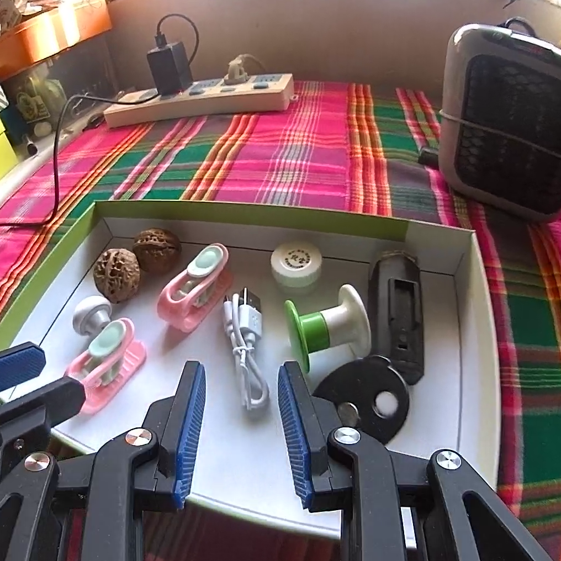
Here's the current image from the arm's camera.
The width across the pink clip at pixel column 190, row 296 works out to 1 in.
